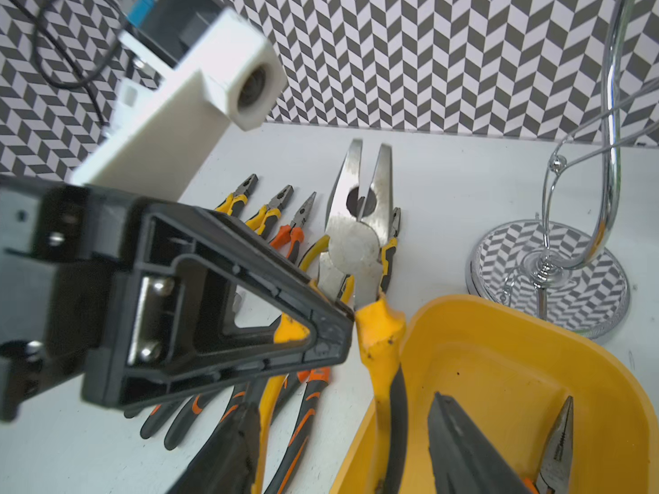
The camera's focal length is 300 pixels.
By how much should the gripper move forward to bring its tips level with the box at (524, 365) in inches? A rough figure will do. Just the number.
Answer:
5
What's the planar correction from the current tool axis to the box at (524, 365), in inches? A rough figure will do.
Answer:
right 7, down 5
